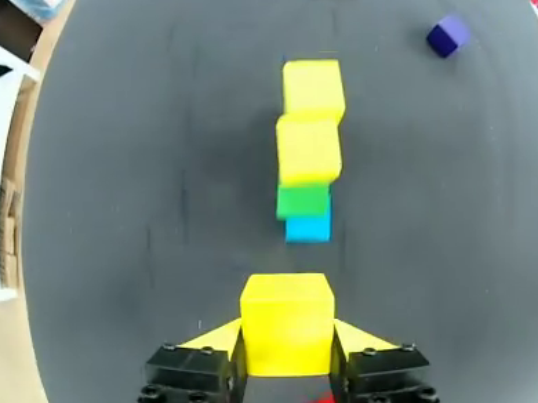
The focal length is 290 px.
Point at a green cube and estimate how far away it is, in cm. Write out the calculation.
Position in the image: (297, 200)
Opposite edges: (277, 202), (328, 201)
Apparent span = √((328 − 277)² + (202 − 201)²) = 51 px
Real span ≈ 3.0 cm
Depth = focal length × real span ÷ apparent span = 290 × 3.0 ÷ 51 = 17.1 cm
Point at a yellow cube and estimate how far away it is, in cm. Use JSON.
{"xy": [312, 82], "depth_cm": 14.4}
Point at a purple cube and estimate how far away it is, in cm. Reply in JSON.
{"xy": [450, 33], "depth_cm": 20.6}
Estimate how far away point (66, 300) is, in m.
0.226
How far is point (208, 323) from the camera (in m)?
0.228
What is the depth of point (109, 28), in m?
0.239
